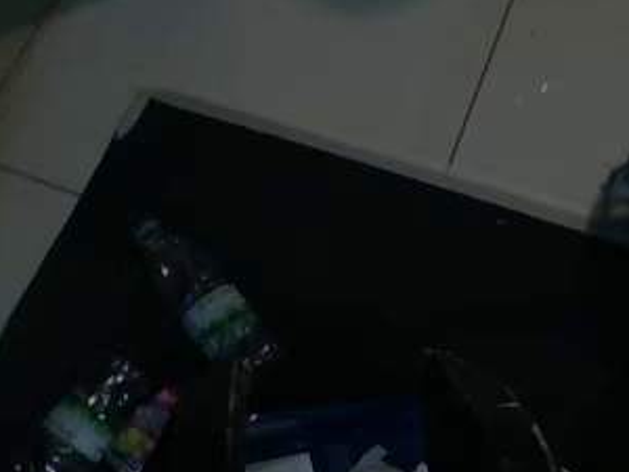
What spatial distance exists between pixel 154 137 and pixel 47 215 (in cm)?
14.1

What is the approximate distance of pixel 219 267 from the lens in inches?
33.28

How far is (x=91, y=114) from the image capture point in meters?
0.943

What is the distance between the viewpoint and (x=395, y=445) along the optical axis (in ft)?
2.429

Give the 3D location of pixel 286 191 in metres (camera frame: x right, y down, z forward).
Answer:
(-0.031, -0.044, 0.884)

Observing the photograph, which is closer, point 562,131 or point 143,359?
point 143,359

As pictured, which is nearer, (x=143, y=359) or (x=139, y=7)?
(x=143, y=359)

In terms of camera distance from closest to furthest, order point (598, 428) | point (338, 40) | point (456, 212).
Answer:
1. point (598, 428)
2. point (456, 212)
3. point (338, 40)

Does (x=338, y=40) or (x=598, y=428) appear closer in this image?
(x=598, y=428)

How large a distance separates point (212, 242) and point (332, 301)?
0.136m

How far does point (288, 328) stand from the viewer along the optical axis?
0.814 meters

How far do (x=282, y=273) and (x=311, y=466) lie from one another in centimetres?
19.5

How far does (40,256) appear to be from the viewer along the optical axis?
0.866 metres

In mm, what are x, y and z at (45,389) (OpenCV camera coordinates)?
(-256, 145, 796)

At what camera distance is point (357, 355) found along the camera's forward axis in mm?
799

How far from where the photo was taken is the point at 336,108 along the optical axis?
36.71 inches

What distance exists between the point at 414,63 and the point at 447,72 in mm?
38

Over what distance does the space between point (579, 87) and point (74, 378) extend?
1.970 feet

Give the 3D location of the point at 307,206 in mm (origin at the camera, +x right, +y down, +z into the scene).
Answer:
(-9, -29, 875)

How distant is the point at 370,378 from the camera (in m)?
0.788

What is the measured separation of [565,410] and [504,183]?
0.238m

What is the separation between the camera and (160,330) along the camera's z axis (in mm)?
818

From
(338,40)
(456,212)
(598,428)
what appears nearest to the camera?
(598,428)
